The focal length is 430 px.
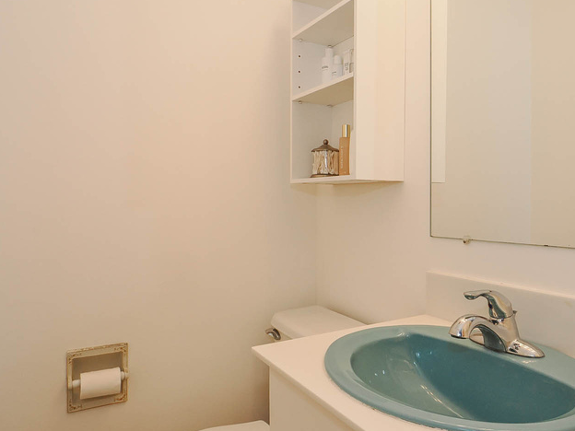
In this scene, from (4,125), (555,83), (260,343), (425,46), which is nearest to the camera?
(555,83)

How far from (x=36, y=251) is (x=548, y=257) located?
4.47 ft

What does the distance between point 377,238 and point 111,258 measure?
0.83 m

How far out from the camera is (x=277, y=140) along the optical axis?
1636 mm

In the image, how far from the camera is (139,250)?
146 cm

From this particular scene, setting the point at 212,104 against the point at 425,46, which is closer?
the point at 425,46

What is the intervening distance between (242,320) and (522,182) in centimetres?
108

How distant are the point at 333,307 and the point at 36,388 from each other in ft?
3.03

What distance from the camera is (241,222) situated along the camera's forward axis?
158cm

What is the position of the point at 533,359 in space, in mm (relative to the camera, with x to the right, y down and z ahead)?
(458, 269, 730)

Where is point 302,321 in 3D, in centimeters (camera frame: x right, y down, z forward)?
(6, 36, 146)

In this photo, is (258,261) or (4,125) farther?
(258,261)

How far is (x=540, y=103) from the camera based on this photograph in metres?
0.83

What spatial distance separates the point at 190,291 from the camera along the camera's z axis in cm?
152

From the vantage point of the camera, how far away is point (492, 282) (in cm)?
94

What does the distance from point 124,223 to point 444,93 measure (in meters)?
1.04

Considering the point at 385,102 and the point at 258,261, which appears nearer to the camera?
the point at 385,102

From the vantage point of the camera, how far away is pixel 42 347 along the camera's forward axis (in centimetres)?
137

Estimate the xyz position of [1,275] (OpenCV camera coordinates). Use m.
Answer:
(-0.77, 0.16, 1.33)

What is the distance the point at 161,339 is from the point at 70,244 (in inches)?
15.9

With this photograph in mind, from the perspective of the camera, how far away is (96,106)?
4.60 feet

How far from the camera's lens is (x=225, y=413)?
1581 mm

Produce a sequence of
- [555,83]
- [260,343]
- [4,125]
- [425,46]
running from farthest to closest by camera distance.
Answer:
[260,343] → [4,125] → [425,46] → [555,83]
